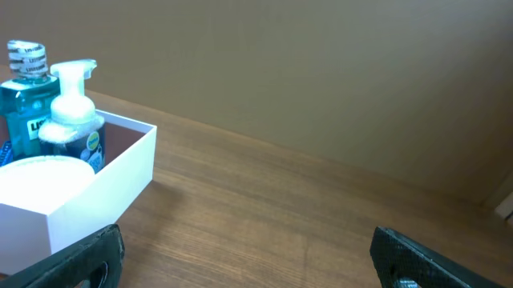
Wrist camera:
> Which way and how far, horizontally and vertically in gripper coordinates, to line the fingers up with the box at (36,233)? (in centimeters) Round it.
17cm left and 8cm down.
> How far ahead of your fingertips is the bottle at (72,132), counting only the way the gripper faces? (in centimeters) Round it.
~19cm.
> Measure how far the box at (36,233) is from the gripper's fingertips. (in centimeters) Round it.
~21cm.
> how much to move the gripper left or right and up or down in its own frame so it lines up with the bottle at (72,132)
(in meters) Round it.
0.20m left and 0.04m down.
